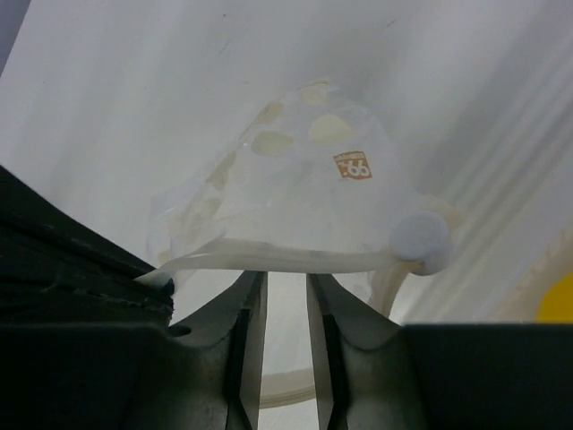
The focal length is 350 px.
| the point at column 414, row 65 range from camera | 256 millimeters. |
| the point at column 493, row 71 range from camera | 234 millimeters. |
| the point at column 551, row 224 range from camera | 218 millimeters. |
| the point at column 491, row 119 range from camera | 234 millimeters. |
